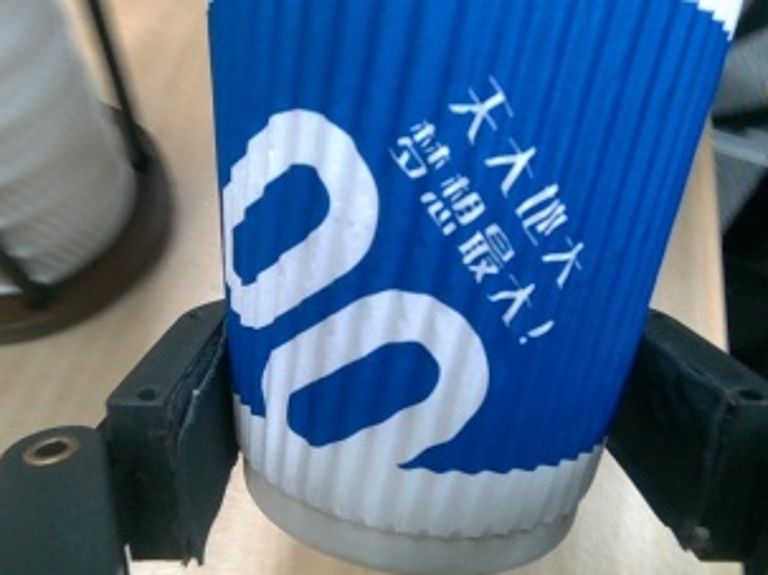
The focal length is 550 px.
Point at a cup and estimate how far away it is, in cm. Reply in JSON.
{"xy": [460, 135], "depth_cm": 5.2}
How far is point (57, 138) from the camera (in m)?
0.146
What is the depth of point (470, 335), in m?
0.060
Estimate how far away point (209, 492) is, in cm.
7.6
